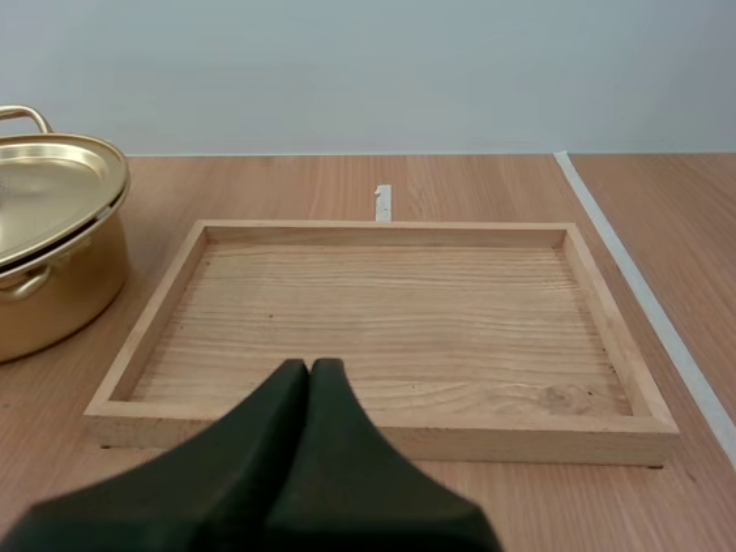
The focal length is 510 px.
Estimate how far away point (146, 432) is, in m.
0.23
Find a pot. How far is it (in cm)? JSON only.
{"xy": [26, 279], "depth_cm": 25.2}
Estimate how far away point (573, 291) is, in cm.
30.6
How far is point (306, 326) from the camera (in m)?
0.29
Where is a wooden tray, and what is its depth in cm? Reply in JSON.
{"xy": [379, 319], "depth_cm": 29.3}
